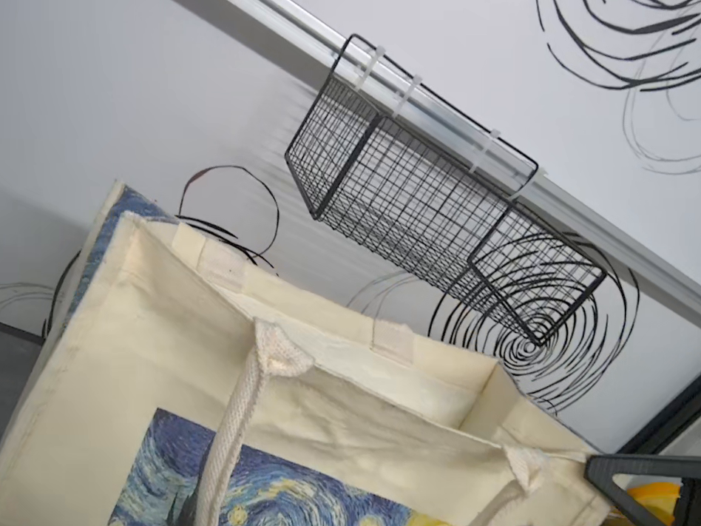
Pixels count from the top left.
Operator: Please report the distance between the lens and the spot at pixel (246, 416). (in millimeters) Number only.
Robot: 234
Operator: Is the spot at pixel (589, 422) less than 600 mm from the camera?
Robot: No.
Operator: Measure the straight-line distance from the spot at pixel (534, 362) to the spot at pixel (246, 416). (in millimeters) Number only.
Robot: 648
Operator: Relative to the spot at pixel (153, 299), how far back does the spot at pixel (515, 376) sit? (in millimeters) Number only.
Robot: 569
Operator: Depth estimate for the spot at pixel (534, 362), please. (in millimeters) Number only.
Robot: 796
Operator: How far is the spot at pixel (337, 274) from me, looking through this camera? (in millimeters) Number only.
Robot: 640
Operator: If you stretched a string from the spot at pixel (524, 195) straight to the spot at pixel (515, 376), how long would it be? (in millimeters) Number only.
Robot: 310
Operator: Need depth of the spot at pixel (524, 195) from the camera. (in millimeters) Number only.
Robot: 599
